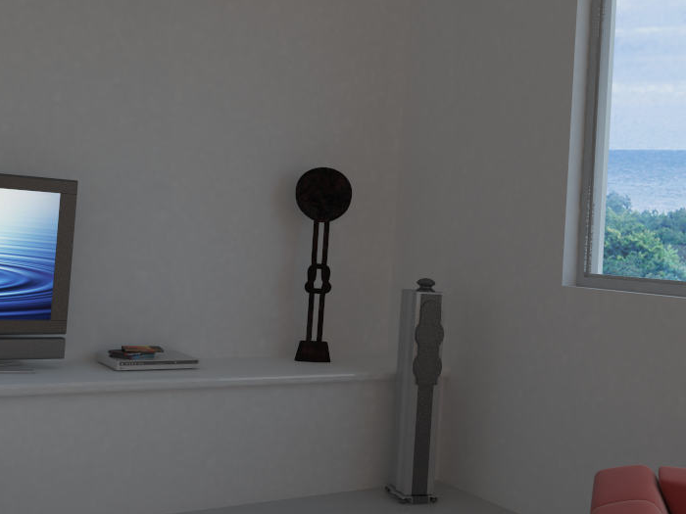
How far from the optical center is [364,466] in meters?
4.85

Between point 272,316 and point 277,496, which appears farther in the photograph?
point 272,316

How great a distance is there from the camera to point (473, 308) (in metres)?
4.92

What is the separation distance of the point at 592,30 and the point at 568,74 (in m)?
0.27

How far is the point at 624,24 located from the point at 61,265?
3.02m

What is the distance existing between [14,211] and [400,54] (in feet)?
8.59

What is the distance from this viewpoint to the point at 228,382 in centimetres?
435

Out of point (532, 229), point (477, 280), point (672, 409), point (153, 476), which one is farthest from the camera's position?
point (477, 280)

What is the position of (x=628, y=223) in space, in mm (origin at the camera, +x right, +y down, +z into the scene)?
(1389, -161, 4158)

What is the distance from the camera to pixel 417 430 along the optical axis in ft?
15.2

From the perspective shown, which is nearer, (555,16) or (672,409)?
(672,409)

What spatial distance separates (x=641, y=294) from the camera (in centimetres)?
392

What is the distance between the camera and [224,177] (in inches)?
196

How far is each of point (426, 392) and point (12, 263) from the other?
2162mm

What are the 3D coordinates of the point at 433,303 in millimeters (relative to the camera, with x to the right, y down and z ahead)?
(482, 249, 4613)

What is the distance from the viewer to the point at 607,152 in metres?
4.29

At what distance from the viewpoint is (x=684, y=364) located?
372 cm

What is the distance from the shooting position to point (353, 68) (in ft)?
17.7

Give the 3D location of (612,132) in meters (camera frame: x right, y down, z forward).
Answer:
(1.35, -0.62, 4.26)

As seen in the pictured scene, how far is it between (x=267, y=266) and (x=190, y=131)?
905 millimetres

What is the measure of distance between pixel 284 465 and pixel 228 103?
6.65 ft

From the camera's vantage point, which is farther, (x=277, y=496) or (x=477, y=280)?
(x=477, y=280)

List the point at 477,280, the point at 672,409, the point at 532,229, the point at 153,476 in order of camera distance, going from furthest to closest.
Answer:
the point at 477,280, the point at 532,229, the point at 153,476, the point at 672,409
